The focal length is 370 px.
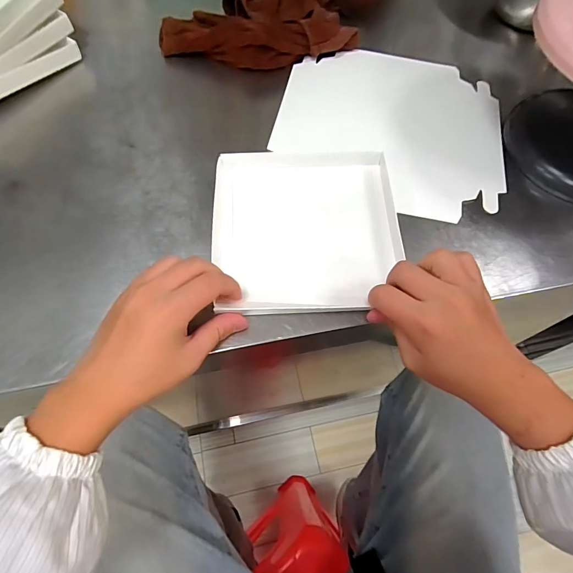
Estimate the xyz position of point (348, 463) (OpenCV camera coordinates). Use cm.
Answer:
(17.0, 48.6, 101.4)

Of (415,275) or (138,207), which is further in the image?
(138,207)

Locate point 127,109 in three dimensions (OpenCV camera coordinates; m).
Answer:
(-0.195, -0.217, 0.453)

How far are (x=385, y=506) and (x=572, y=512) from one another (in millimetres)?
282

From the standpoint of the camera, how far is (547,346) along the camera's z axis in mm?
928

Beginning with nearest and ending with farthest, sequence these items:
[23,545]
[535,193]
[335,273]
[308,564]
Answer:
[23,545] → [335,273] → [535,193] → [308,564]

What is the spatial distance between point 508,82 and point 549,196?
32.5 cm

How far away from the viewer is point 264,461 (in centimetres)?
103.5

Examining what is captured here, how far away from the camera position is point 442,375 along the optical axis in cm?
28.3

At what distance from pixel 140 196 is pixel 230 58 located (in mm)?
248

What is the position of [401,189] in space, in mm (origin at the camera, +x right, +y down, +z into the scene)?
(126, -107, 405)

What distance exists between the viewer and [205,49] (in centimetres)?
49.4

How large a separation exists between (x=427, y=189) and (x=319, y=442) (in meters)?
0.85

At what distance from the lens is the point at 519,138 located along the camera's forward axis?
1.429 ft

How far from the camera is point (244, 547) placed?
661 millimetres

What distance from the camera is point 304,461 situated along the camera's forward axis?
1040 millimetres

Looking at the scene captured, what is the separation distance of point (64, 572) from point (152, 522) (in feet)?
0.66

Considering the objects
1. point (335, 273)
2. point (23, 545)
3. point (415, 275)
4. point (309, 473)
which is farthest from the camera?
point (309, 473)

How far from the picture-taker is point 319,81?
480 mm

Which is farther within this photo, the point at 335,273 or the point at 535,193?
the point at 535,193

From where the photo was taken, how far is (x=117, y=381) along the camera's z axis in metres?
0.26

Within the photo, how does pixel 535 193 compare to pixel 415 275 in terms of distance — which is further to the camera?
pixel 535 193

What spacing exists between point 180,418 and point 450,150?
0.94 m
